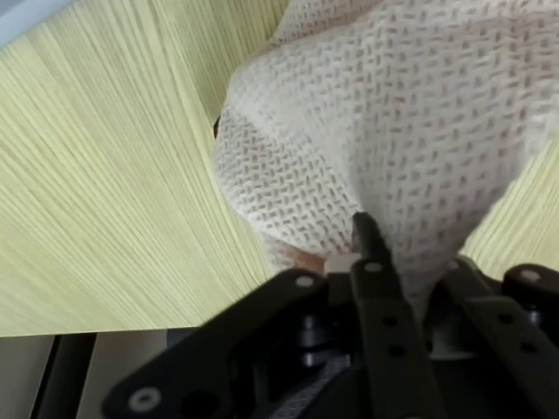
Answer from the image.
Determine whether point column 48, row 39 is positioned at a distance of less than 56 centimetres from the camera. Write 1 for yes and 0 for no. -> 1
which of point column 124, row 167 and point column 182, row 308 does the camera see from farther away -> point column 182, row 308
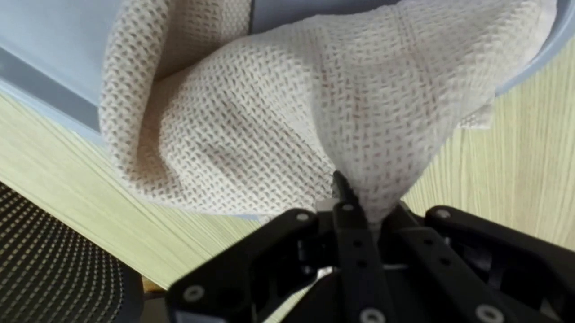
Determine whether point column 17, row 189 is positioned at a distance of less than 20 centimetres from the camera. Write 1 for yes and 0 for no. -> 0
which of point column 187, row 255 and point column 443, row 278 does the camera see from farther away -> point column 187, row 255
